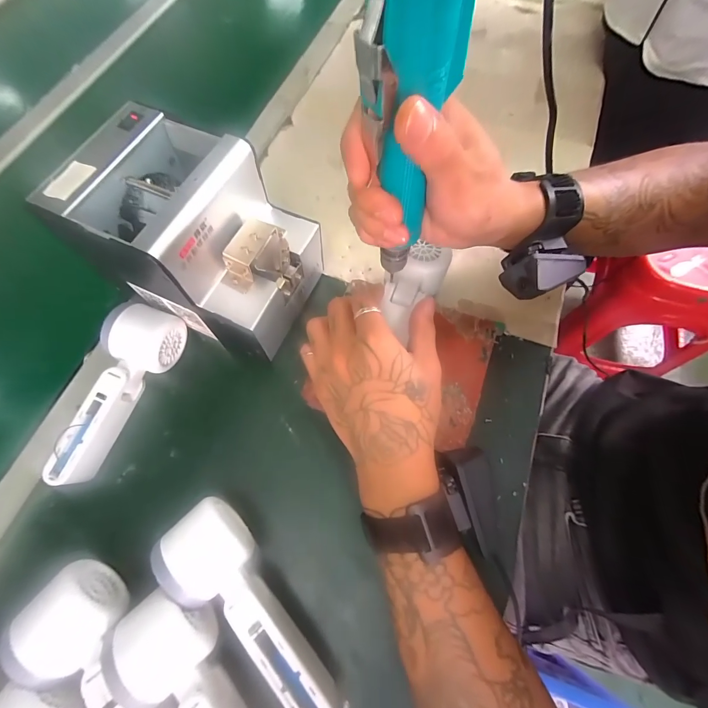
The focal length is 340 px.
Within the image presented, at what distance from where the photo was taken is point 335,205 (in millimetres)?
429

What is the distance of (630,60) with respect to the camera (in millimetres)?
477

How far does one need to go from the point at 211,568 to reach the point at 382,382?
0.598 feet

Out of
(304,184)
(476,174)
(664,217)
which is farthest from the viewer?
(304,184)

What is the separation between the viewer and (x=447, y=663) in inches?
8.16

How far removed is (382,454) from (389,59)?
0.216m

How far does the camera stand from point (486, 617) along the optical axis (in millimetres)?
220

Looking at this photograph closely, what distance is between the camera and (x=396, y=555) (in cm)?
22.8

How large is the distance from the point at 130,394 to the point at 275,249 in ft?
0.631

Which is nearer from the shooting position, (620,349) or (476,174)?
(476,174)

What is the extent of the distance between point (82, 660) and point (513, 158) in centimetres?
66.3

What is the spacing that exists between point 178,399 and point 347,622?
0.245 m

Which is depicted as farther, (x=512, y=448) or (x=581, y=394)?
(x=581, y=394)

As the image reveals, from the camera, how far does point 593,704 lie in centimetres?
50.1

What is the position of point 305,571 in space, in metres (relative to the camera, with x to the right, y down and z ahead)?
(-0.041, 0.179, 0.284)

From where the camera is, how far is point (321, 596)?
0.281 m

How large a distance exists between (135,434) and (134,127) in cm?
26.6

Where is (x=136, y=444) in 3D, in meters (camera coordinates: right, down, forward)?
(-0.208, 0.086, 0.317)

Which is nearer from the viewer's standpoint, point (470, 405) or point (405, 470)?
point (405, 470)

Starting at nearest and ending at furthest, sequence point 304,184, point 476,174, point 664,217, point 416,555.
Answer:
point 476,174 → point 416,555 → point 664,217 → point 304,184

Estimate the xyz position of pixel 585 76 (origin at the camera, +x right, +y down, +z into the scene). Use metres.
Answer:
(0.323, -0.391, 0.496)

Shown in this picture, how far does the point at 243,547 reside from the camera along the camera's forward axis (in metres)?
0.258

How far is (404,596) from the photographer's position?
223 millimetres
